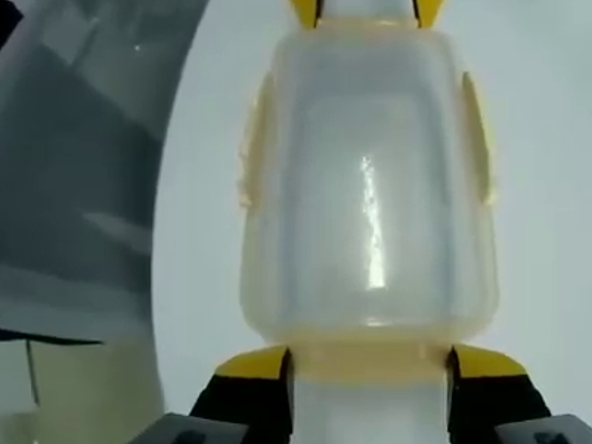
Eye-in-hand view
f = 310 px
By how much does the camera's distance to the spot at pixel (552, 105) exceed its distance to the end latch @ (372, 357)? 7.5 cm
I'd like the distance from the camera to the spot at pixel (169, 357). 20.5 cm
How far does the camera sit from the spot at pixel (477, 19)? 23.0 cm
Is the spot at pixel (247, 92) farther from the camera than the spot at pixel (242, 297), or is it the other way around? the spot at pixel (247, 92)
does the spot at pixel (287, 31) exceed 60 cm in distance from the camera no
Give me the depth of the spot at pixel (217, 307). 20.7 cm
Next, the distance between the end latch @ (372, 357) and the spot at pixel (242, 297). 11.0 cm
